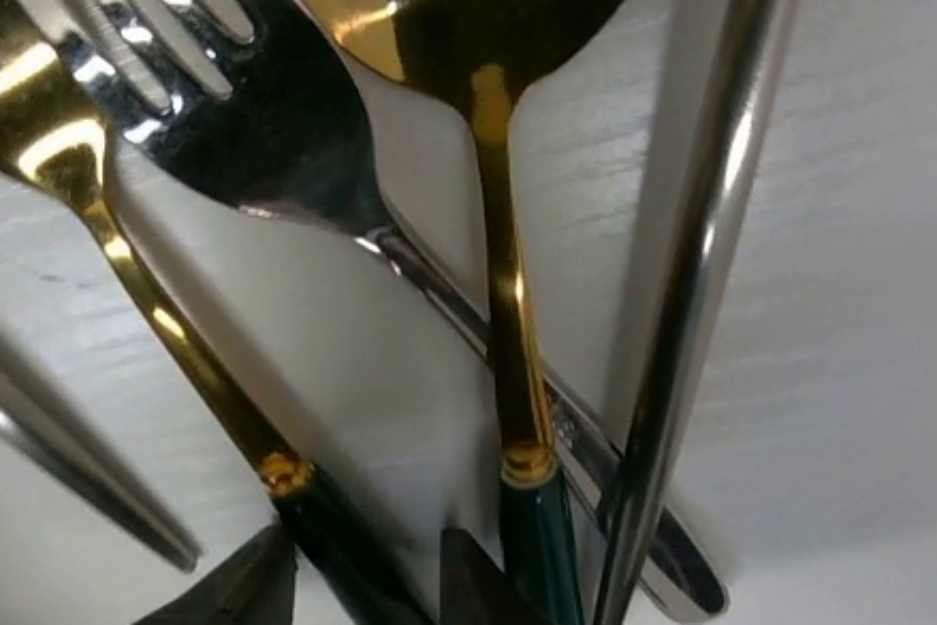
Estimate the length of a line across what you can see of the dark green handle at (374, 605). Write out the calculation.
Real size ≈ 1.1 cm
Edge pixels: (354, 620), (406, 583)
Size in pixels = √((406 − 354)² + (620 − 583)²) = 64 px
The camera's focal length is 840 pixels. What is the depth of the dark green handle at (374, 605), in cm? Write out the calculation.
Depth = focal length × real size / size in pixels = 840 × 1.1 / 64 = 14.4 cm
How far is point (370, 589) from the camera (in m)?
0.145
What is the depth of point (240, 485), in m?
0.138
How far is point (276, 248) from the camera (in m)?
0.109
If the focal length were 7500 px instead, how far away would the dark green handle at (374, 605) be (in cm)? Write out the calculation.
Depth = focal length × real size / size in pixels = 7500 × 1.1 / 64 = 128.9 cm
